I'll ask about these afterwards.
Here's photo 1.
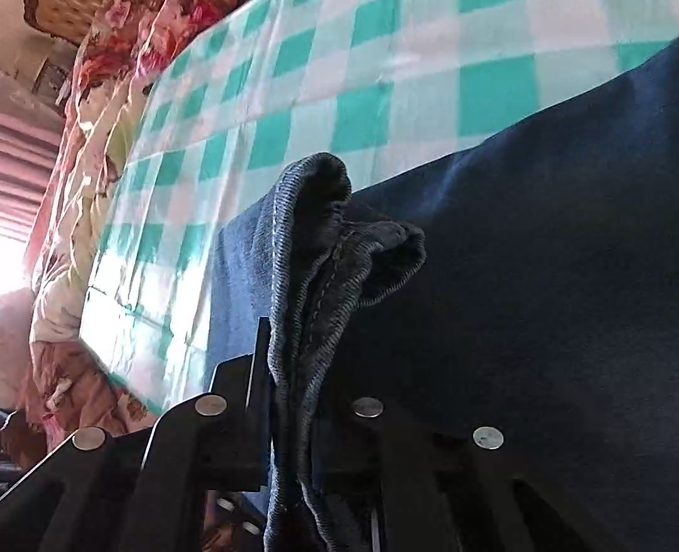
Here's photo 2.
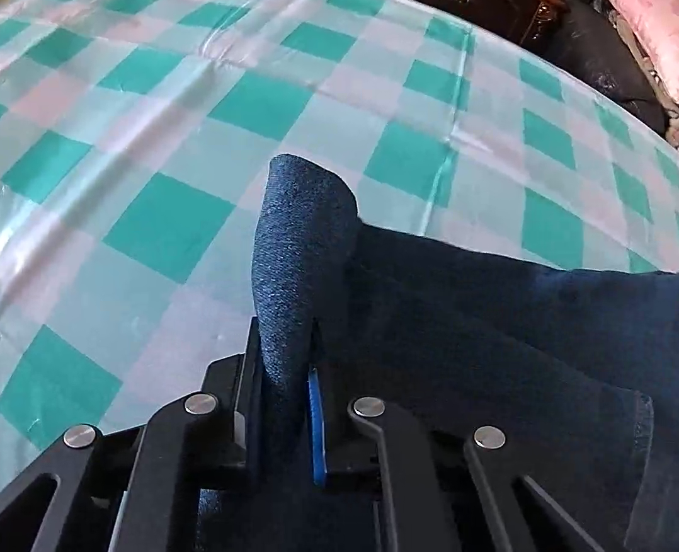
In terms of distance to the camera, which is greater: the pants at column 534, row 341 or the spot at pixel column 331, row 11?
spot at pixel column 331, row 11
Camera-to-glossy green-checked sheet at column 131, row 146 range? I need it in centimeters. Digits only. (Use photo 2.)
21.4
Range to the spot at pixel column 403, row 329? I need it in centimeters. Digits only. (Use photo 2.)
17.7
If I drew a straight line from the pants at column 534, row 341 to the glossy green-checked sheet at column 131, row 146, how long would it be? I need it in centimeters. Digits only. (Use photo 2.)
27.0
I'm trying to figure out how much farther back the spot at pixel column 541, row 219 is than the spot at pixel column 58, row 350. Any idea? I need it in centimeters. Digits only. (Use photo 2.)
9.7
